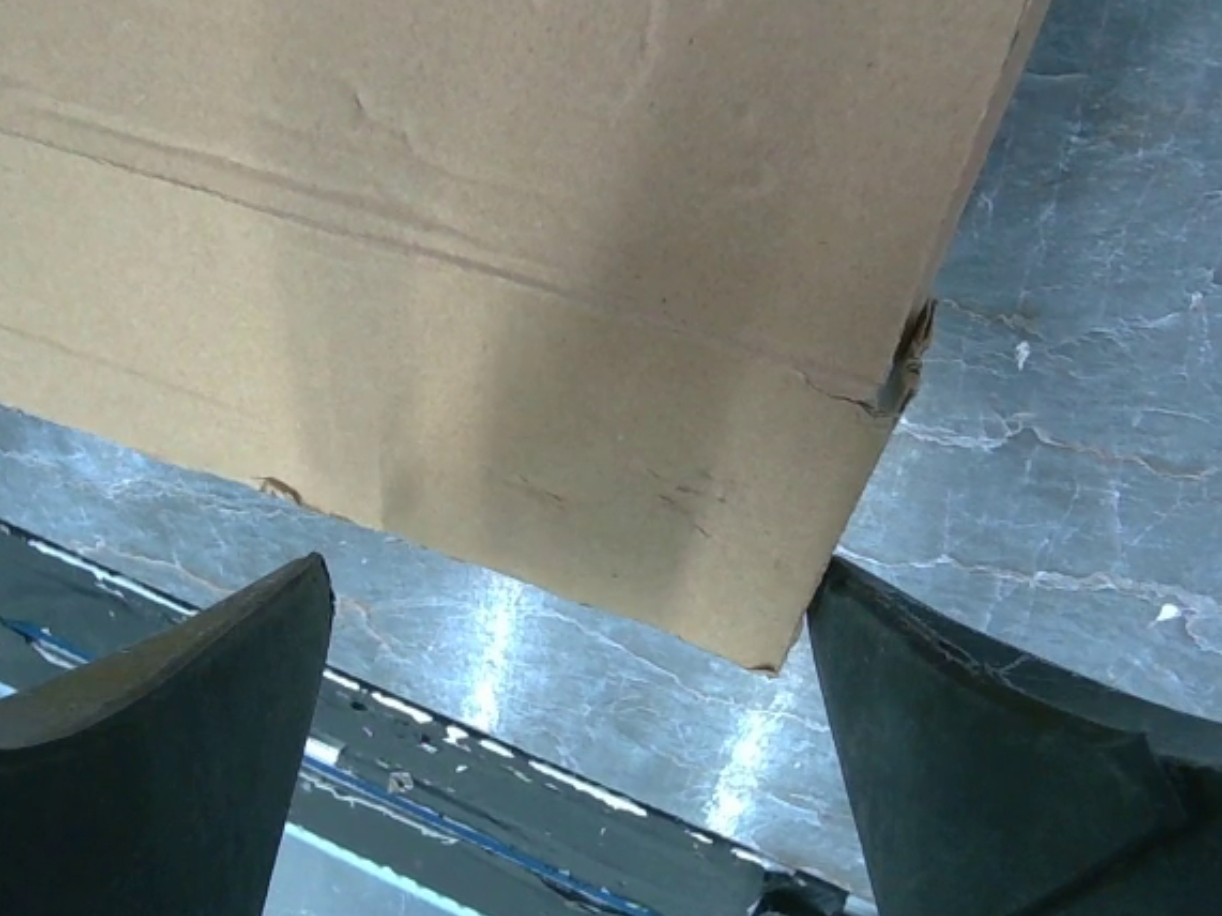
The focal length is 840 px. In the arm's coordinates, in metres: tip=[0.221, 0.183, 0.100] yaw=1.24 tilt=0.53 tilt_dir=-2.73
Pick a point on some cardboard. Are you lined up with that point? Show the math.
Cardboard: at (540, 266)
Spot straight below the gripper: (567, 575)
Offset right in the picture ≈ -0.002 m
Offset up in the picture ≈ 0.056 m
Picture right, in the arm's axes = (cos(yaw), sin(yaw)) = (cos(1.24), sin(1.24)) = (0.325, 0.946)
Picture up, in the arm's axes = (-sin(yaw), cos(yaw)) = (-0.946, 0.325)
Move = offset right * picture right + offset up * picture up = -0.002 * (0.325, 0.946) + 0.056 * (-0.946, 0.325) = (-0.054, 0.016) m
Goal = tip + move = (0.221, 0.183) + (-0.054, 0.016) = (0.167, 0.199) m
Distance to move = sqrt((-0.054)^2 + 0.016^2) = 0.056 m
Lined up (within 0.02 m)? 0.056 >= 0.02, so no
